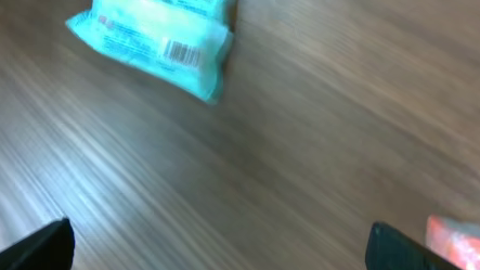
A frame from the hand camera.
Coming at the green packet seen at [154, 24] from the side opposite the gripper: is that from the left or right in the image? left
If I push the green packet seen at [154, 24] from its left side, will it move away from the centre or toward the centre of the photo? toward the centre
